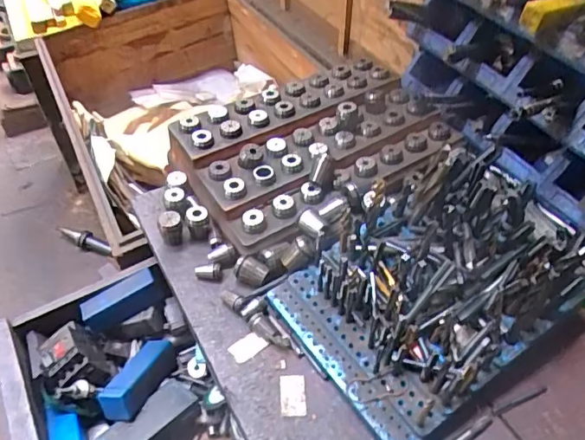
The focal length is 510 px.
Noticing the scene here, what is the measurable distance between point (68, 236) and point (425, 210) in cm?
134.2

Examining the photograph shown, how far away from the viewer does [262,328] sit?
0.583 metres

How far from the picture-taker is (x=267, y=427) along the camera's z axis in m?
0.519

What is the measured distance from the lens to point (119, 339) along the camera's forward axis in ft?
2.340

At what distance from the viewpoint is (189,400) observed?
644 mm

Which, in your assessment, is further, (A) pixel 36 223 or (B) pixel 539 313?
(A) pixel 36 223

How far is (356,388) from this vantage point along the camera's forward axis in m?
0.530

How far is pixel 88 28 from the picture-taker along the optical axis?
135.6cm

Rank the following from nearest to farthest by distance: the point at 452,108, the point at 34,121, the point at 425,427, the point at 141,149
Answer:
the point at 425,427 → the point at 452,108 → the point at 141,149 → the point at 34,121

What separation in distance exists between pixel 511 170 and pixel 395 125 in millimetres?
176

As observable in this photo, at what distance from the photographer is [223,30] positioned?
1522mm

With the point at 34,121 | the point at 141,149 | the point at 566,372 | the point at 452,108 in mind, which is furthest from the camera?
the point at 34,121

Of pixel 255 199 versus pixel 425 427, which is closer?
pixel 425 427

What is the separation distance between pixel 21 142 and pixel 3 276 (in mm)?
573

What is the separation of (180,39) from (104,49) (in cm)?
21.5

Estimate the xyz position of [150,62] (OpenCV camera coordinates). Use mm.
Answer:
(-421, -464, 1513)

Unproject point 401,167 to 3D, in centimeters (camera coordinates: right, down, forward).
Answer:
(15.3, -7.3, 71.4)

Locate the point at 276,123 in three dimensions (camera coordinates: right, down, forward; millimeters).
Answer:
(-23, -141, 748)

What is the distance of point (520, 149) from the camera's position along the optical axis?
76.0cm

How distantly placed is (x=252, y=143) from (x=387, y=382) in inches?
14.36

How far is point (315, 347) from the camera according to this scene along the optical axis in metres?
0.567

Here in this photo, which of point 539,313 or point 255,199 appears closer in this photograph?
point 539,313

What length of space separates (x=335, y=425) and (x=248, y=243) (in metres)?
0.240
